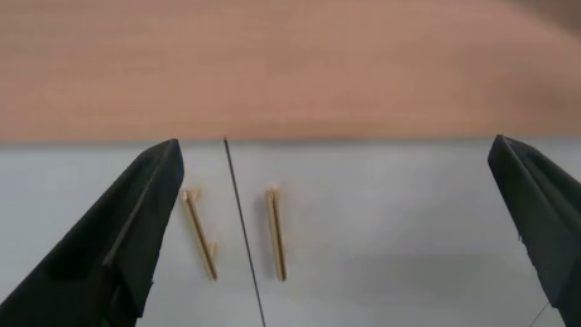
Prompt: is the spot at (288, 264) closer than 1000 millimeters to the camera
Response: yes

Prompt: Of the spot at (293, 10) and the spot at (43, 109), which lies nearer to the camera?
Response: spot at (43, 109)

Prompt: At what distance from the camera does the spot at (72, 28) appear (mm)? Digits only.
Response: 487

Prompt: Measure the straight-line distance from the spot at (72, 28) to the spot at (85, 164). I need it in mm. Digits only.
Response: 216

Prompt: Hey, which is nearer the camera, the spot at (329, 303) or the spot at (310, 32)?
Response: spot at (310, 32)

